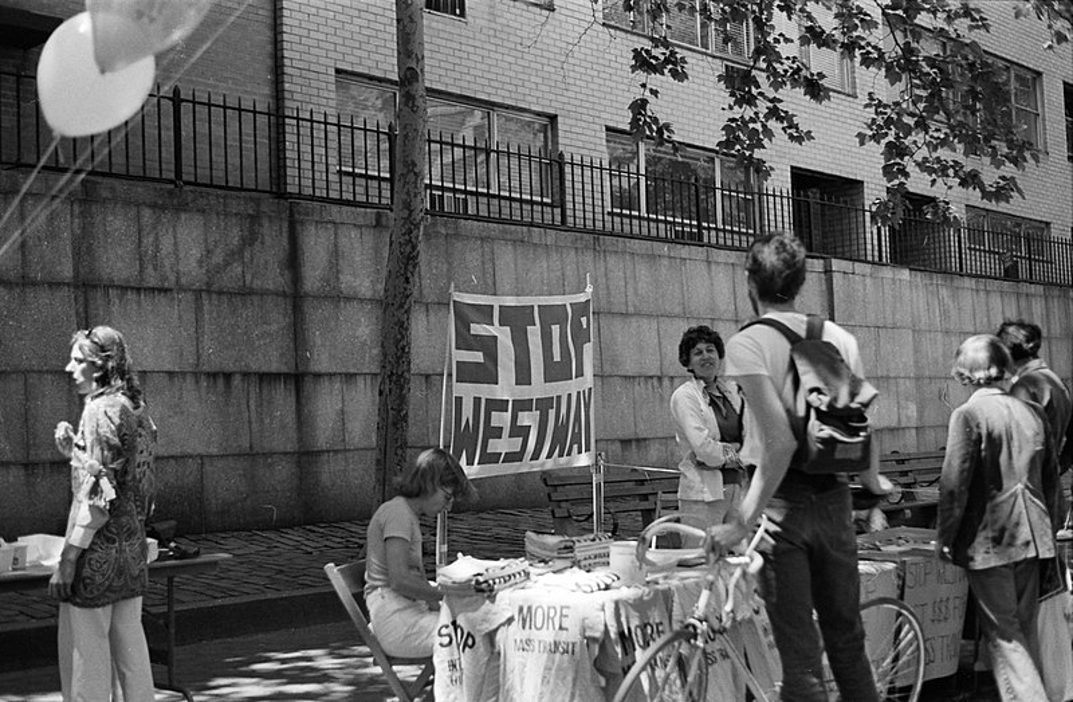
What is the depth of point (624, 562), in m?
5.28
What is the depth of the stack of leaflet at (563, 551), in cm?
587.9
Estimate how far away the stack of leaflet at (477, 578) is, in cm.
537.1
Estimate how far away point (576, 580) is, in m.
5.32
